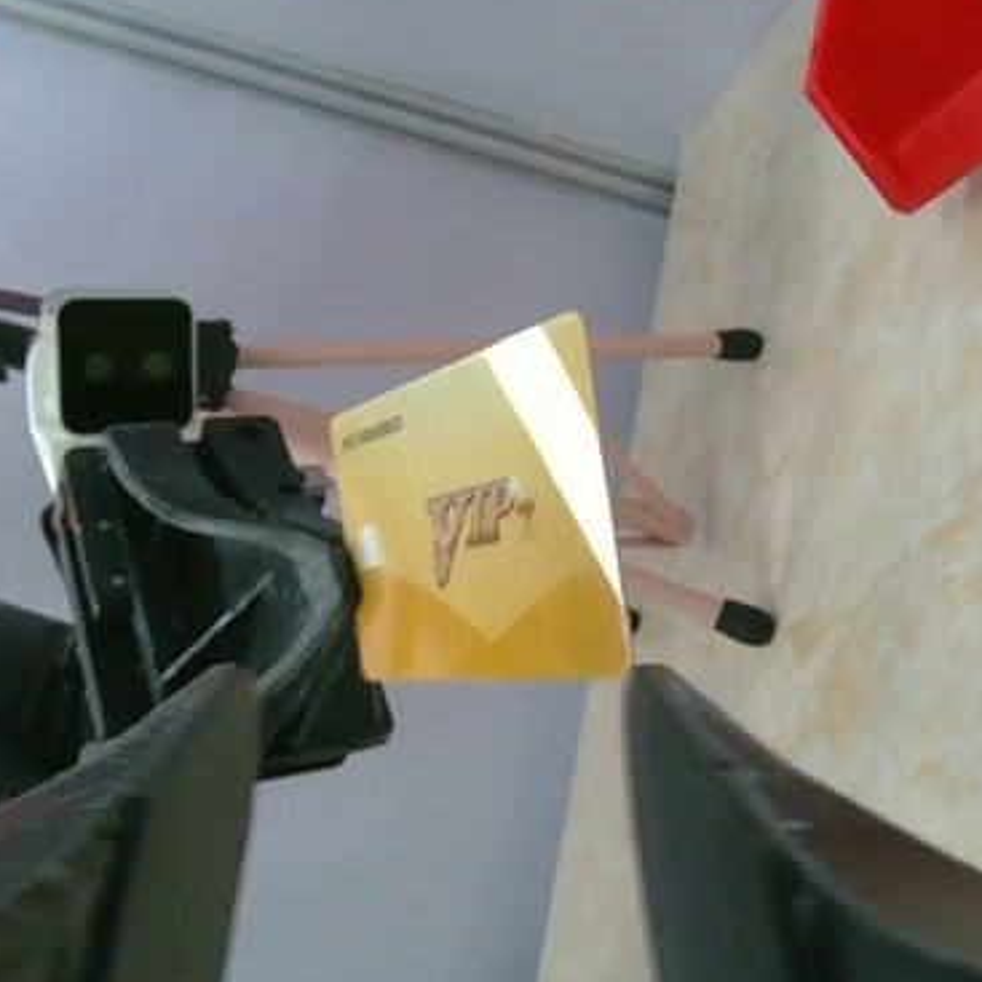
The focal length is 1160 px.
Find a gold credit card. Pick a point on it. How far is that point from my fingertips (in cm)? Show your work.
Where the fingertips would meet: at (441, 687), depth ≈ 14.9 cm
Gold credit card: at (474, 499), depth ≈ 19.4 cm
Ahead = object depth − fingertip depth = 19.4 − 14.9 = 4.5 cm
Right of the fingertips ≈ 0.4 cm
Down from the fingertips ≈ -2.5 cm
Straight-line distance = √(ahead² + right² + down²) = √(4.5² + 0.4² + (-2.5)²) = 5.2 cm
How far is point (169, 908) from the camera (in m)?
0.104
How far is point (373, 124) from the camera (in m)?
0.953
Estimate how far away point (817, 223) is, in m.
0.636
